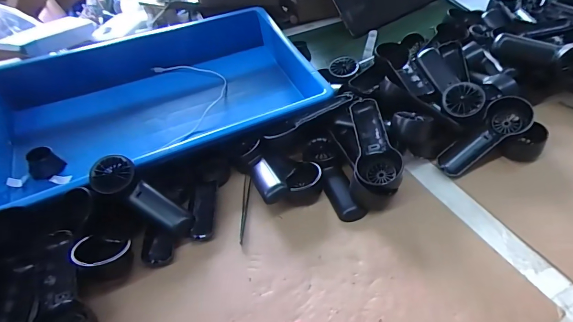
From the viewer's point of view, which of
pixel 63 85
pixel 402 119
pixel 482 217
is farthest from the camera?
pixel 63 85

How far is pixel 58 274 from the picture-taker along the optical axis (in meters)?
0.438

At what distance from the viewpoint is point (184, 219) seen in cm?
47.6

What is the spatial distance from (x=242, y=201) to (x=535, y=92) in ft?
1.735

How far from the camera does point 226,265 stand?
0.450m

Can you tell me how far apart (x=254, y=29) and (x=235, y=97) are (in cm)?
18.0

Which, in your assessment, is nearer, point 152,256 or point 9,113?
point 152,256

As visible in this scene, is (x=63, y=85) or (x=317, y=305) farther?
(x=63, y=85)

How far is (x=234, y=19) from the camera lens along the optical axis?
80.2 cm

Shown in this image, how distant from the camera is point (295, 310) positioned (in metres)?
0.394

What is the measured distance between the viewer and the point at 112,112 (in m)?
0.743

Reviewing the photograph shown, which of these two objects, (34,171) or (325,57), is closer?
(34,171)

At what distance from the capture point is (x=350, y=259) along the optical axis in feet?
1.407

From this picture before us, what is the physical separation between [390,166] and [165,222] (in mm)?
309

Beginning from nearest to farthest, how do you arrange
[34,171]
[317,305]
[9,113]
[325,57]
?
[317,305] < [34,171] < [9,113] < [325,57]

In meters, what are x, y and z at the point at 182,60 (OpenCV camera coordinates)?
(-0.224, -0.218, 0.792)

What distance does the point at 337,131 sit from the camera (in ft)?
1.808

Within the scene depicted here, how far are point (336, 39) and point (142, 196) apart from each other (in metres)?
0.614

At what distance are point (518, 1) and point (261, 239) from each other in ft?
2.323

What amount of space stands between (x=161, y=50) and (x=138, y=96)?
0.111m

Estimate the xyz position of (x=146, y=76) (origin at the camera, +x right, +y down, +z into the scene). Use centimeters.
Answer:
(-30.6, -18.5, 80.2)

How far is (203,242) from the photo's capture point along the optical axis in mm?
476

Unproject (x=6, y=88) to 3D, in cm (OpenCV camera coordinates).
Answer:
(-51.2, -13.3, 68.1)
